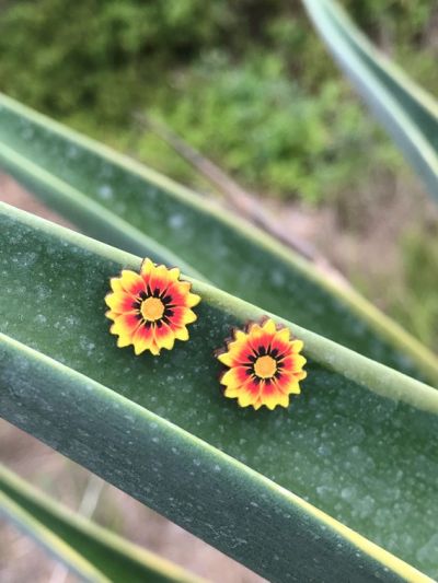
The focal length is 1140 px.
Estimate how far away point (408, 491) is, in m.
0.196
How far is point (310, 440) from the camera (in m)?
0.189
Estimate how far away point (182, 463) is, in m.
0.162
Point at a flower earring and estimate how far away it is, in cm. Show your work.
Position in the image: (150, 307)
Edge pixels: (117, 339), (180, 280)
Span in the image = √((180 - 117)² + (339 - 280)²) = 86 px
Physical span ≈ 1.4 cm
Depth = focal length · physical span / span in the image = 1140 · 1.4 / 86 = 18.6 cm
